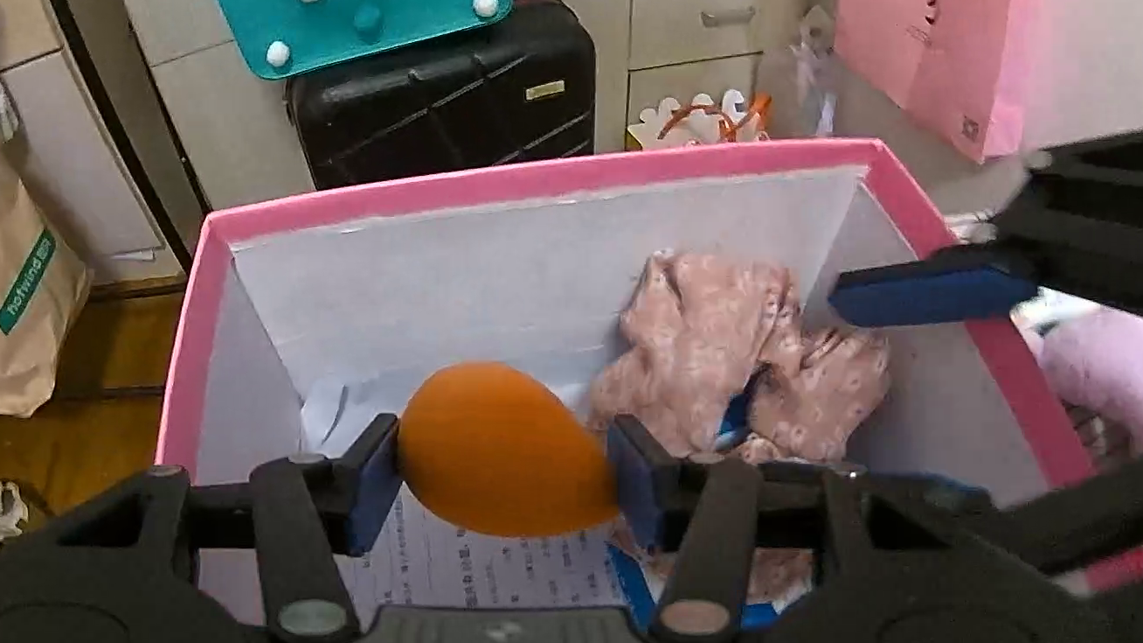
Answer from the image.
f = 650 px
1. will need to grip the orange foam egg @ x=494, y=452, how wide is it
1: 4 cm
2: 9 cm
1: 4 cm
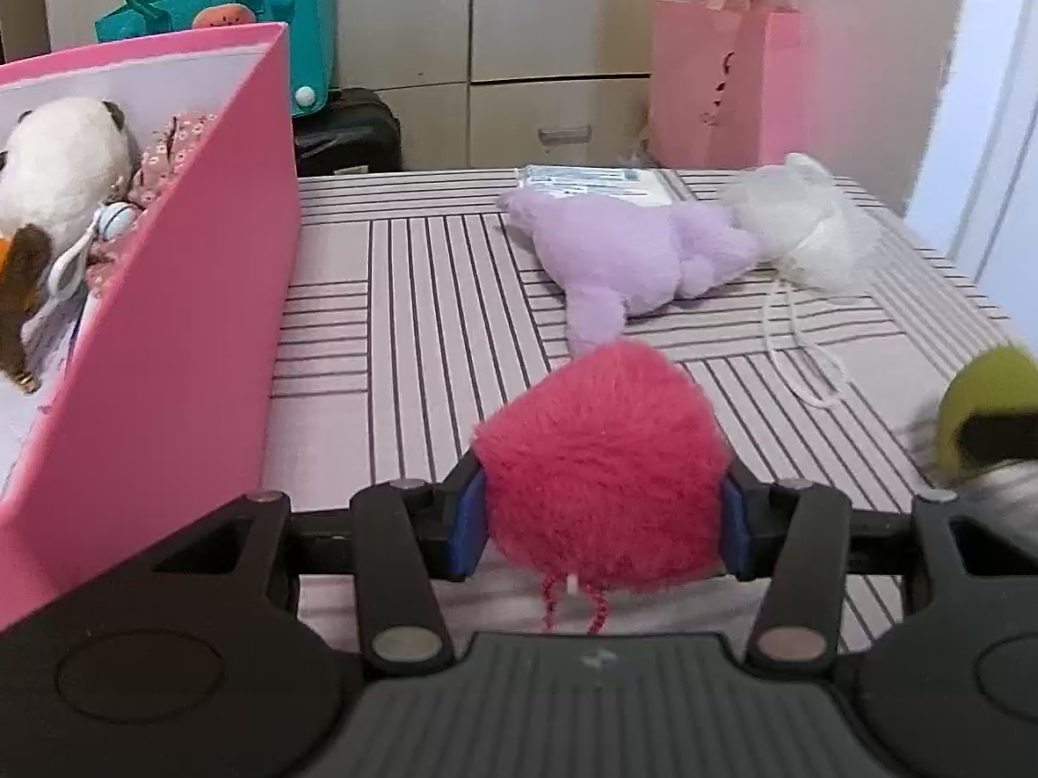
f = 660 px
2. will need to grip the fluffy pink pompom @ x=604, y=466, how wide is it
1: 20 cm
2: 5 cm
3: 10 cm
4: 38 cm
2: 5 cm
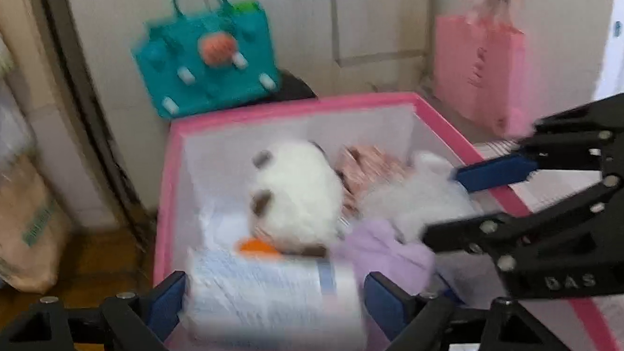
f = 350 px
3. will need to grip the white plush @ x=299, y=217, how wide is it
1: 13 cm
2: 7 cm
3: 2 cm
4: 3 cm
2: 7 cm
